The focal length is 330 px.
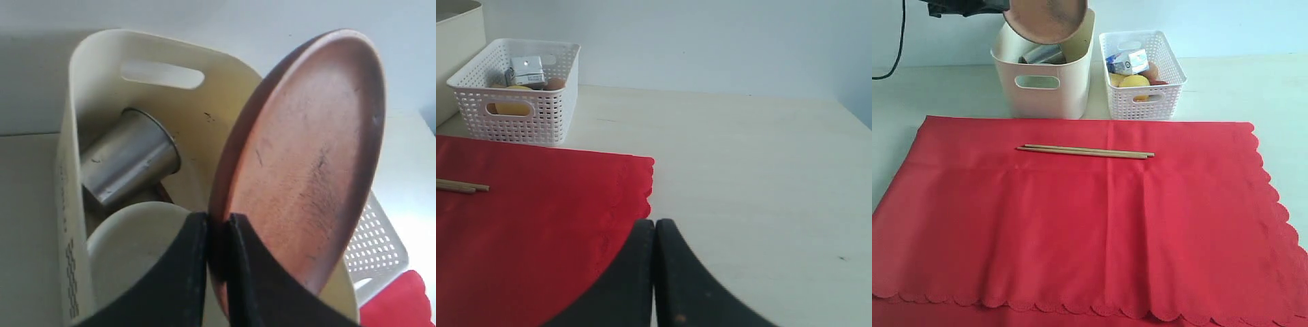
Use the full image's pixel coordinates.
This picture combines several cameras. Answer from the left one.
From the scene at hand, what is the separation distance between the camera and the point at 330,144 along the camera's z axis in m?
0.182

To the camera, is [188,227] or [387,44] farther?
[387,44]

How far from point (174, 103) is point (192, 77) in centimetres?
3.4

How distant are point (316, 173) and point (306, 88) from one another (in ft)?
0.173

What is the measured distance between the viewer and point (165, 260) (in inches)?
3.28

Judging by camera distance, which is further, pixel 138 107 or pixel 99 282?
pixel 138 107

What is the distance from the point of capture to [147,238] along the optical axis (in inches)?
12.19

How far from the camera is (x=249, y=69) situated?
1.024 feet

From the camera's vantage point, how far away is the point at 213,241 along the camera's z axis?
99 mm

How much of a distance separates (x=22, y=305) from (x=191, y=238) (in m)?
0.232

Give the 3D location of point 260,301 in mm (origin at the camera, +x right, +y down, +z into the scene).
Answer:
(9, 30, 66)

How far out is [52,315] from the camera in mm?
262

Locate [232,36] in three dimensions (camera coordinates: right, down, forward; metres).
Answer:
(0.014, -0.098, 0.295)

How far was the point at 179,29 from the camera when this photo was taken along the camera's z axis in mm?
264

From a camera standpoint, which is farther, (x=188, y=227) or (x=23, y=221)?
(x=23, y=221)

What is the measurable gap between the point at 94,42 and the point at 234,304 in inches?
8.43

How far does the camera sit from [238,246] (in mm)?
89
